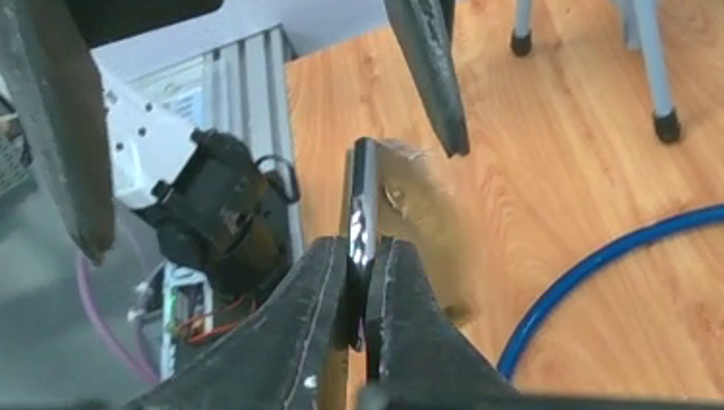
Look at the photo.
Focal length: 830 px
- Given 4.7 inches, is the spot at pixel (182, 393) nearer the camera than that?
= Yes
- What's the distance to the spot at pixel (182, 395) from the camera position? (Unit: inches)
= 3.2
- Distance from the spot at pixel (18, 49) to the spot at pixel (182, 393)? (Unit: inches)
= 4.3
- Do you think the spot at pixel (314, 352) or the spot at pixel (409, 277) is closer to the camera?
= spot at pixel (314, 352)
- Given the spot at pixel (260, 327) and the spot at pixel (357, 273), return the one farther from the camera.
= spot at pixel (357, 273)
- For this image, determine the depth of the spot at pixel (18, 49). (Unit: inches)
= 6.5
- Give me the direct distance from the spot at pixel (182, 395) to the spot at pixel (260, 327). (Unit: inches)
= 0.8
